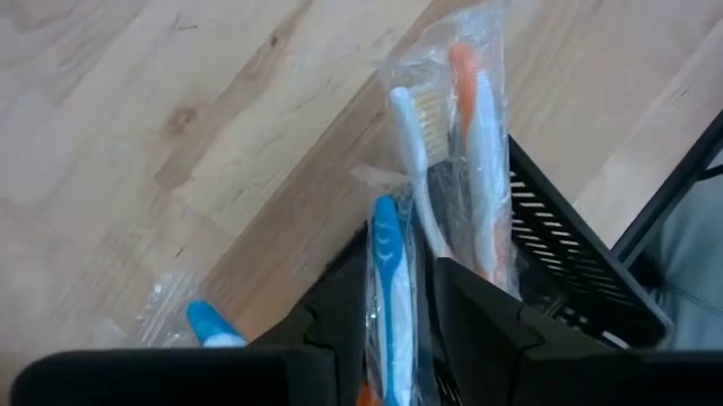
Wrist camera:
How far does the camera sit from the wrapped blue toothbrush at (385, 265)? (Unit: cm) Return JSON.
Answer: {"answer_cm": 11.8}
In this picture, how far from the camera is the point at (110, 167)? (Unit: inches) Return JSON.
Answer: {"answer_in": 6.6}
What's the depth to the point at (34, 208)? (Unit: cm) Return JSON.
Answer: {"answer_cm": 16.3}
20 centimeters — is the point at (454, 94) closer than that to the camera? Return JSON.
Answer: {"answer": true}
